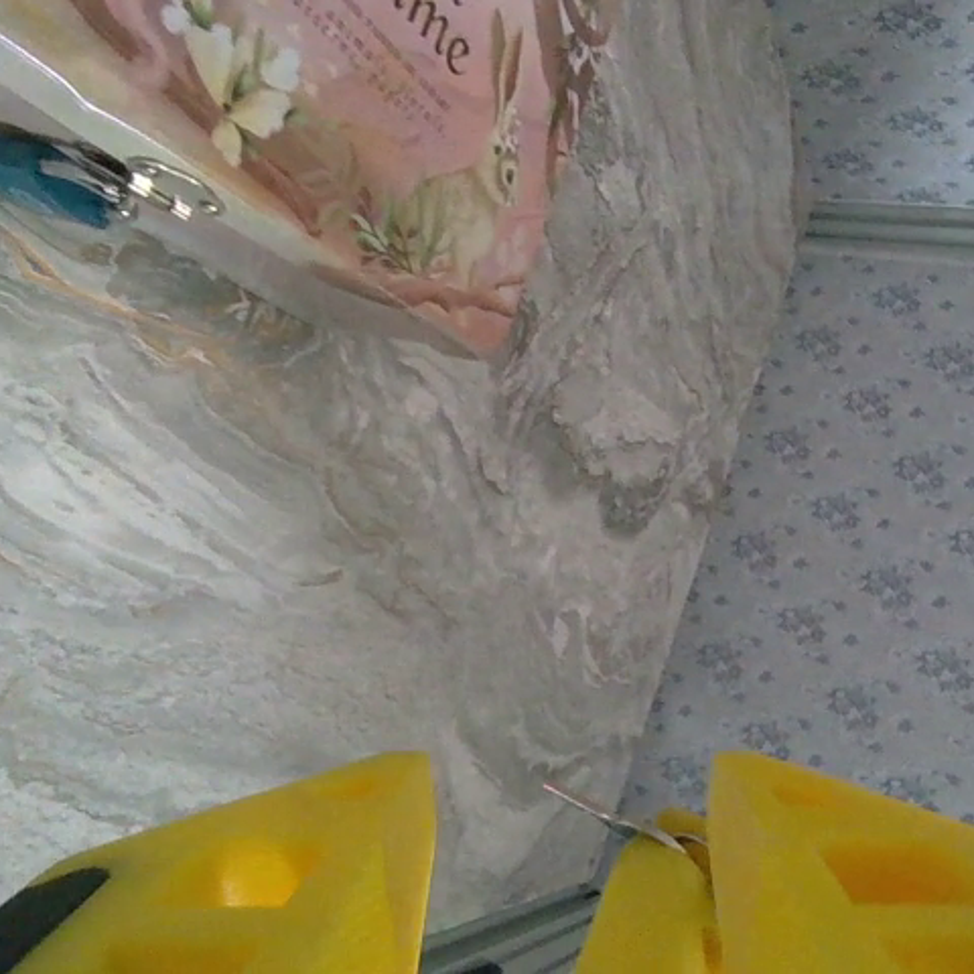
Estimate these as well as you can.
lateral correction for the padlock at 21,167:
left
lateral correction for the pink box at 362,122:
left
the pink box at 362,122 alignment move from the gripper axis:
5 cm to the left / 7 cm up
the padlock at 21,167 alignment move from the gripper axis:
13 cm to the left / 6 cm up
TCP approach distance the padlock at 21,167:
13 cm
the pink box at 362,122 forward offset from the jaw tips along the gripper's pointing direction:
15 cm
